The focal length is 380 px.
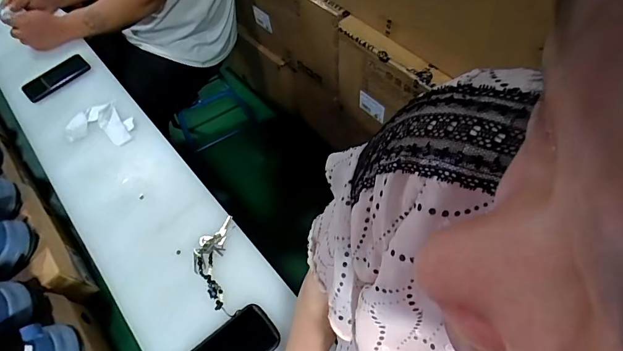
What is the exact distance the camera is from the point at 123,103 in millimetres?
881

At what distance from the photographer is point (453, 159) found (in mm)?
179

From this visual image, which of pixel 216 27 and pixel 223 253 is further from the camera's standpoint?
pixel 216 27

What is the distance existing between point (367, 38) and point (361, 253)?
76.9 centimetres

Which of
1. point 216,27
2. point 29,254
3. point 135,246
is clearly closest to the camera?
point 29,254

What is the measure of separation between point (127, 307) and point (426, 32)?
1.016 metres

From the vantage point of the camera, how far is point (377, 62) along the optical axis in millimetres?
905

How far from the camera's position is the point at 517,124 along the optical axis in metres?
0.171

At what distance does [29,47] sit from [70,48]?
125mm

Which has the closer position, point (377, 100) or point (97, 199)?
point (97, 199)

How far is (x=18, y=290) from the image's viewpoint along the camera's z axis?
0.546m

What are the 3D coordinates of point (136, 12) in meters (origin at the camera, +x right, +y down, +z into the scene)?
(-0.457, -0.425, 0.990)

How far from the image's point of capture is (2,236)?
0.585m

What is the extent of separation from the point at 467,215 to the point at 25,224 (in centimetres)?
70.2

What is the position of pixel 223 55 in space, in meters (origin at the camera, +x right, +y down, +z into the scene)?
(-0.304, -0.413, 1.310)

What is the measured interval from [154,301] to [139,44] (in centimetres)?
84.4

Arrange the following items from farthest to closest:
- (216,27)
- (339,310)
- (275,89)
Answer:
(275,89)
(216,27)
(339,310)

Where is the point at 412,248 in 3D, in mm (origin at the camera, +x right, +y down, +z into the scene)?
(51, 37, 193)

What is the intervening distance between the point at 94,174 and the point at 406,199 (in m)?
0.785

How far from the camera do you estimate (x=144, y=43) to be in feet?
3.788

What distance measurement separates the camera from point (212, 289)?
25.24 inches

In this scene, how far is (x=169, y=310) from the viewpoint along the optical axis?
63.0 centimetres

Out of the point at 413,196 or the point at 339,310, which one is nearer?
the point at 413,196
